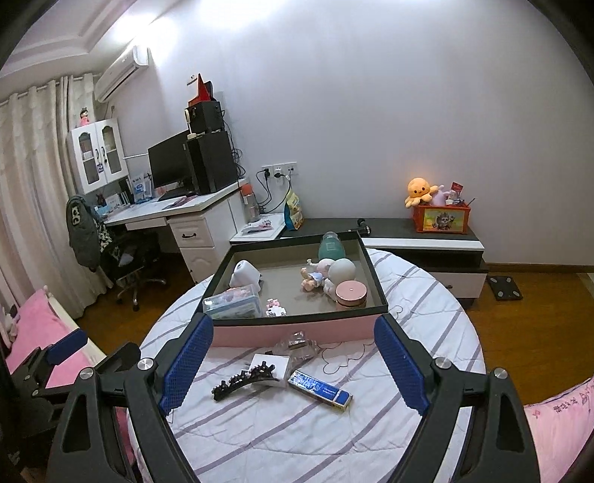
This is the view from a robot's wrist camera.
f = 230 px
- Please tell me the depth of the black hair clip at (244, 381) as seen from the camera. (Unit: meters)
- The depth is 0.240 m.
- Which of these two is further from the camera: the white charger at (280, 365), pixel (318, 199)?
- Pixel (318, 199) is the more distant one.
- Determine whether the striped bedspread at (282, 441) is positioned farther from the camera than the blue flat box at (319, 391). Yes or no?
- no
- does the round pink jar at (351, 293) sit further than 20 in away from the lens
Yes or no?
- no
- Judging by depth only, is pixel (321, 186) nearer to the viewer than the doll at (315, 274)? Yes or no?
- no
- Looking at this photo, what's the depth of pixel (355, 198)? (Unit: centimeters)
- 142.8 cm.
